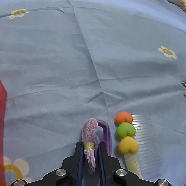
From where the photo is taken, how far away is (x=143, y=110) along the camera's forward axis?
0.164 meters

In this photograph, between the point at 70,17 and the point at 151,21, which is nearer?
the point at 70,17

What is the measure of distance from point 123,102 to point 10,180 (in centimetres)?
15.2

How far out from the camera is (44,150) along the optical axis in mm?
114

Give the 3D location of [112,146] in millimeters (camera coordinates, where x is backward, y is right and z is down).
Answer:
(-131, 20, 54)

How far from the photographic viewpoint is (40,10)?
0.244 m

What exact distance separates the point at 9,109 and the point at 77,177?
106 mm

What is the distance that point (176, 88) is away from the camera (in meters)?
0.207

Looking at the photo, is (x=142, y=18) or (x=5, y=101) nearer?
(x=5, y=101)

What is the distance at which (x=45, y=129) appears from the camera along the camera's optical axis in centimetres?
12.6

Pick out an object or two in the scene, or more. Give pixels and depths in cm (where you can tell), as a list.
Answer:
- flowered blue bedsheet [96, 58]: 19.0 cm
- purple hair tie [89, 136]

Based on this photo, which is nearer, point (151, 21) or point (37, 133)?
point (37, 133)

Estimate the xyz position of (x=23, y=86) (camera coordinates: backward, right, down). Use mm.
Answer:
(-146, -81, -10)

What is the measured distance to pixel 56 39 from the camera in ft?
0.647

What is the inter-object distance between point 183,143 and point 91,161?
138 millimetres

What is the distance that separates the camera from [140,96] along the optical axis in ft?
0.572

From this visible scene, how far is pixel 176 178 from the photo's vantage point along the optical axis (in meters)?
0.121
